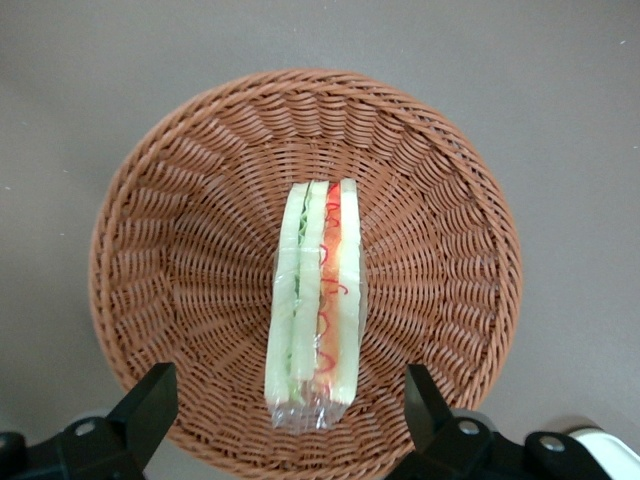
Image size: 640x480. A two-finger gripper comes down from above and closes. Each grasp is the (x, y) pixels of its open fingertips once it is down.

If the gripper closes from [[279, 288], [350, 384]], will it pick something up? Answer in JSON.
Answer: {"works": false, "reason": "slips"}

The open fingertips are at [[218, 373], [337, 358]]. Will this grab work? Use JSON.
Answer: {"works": false, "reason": "finger_hits_object"}

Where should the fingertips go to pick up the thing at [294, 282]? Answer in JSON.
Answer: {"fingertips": [[255, 349], [376, 325]]}

